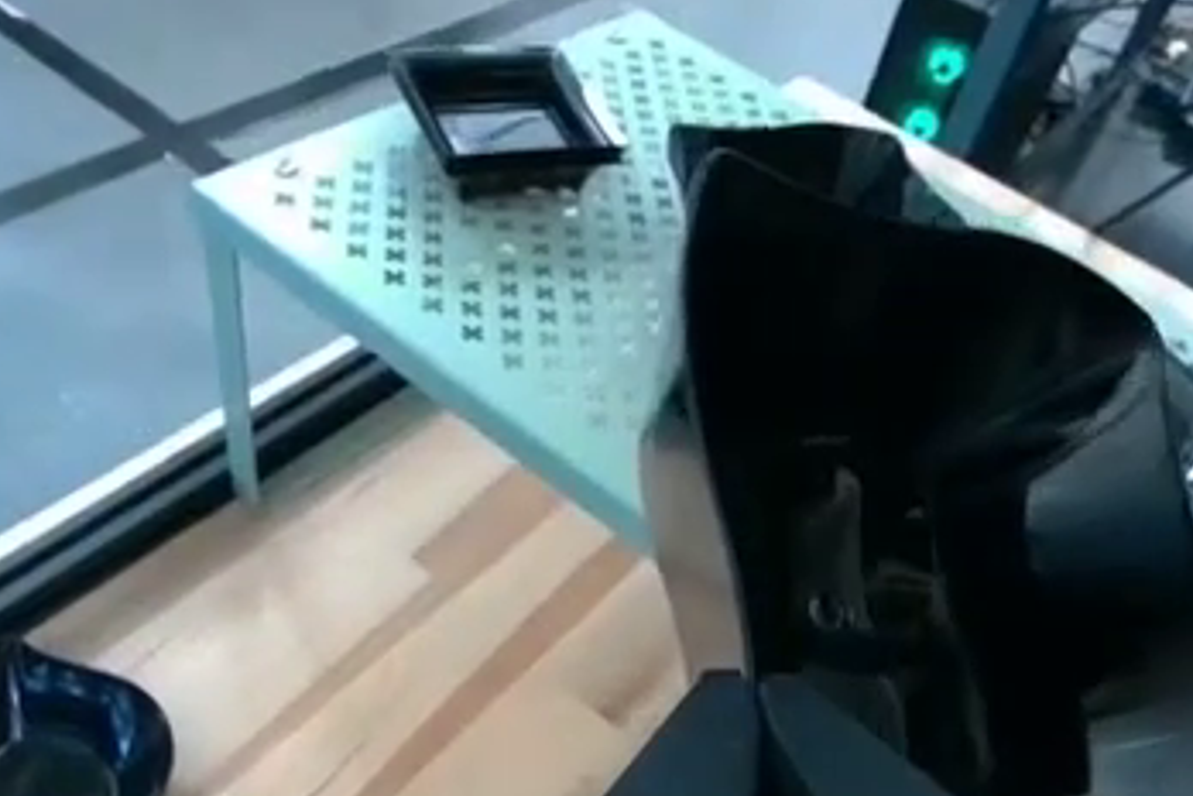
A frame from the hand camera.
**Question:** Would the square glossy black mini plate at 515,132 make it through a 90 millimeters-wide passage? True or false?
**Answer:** true

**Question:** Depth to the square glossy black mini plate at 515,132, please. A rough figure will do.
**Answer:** 37 centimeters

